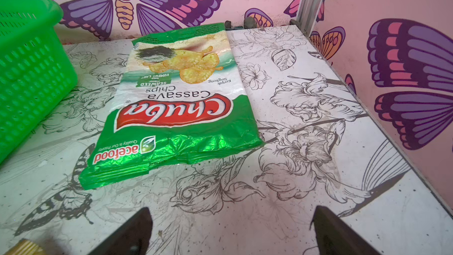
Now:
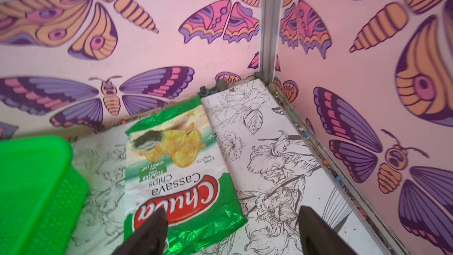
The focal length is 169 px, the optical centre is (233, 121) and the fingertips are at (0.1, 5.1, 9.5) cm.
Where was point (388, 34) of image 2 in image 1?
out of view
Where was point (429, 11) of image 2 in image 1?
out of view
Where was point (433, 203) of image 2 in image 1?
out of view
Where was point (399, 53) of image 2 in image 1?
out of view
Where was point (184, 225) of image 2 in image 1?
[180, 130]
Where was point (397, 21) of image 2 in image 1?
out of view
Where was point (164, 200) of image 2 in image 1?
[160, 104]
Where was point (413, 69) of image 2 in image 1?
out of view
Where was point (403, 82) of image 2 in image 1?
out of view
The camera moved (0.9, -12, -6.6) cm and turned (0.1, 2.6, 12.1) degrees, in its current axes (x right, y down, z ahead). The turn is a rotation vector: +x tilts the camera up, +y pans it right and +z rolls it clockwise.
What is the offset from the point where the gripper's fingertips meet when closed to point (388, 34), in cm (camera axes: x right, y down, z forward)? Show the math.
Same point in image 1: out of view, so can't triangulate
Depth ≈ 19.3 cm
Right of the camera ≈ 17.7 cm
Down from the camera ≈ -9.2 cm
From the fingertips = (right, down, depth) − fingertips = (17.7, -9.2, 19.3) − (0.1, 5.1, 9.5) = (17.6, -14.3, 9.8) cm
Would closing now pinch that exact spot? no
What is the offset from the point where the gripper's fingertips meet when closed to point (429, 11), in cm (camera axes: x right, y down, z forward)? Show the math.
Same point in image 1: out of view, so can't triangulate
Depth ≈ 15.8 cm
Right of the camera ≈ 18.3 cm
Down from the camera ≈ -9.5 cm
From the fingertips = (right, down, depth) − fingertips = (18.3, -9.5, 15.8) − (0.1, 5.1, 9.5) = (18.2, -14.6, 6.3) cm
Would closing now pinch that exact spot? no
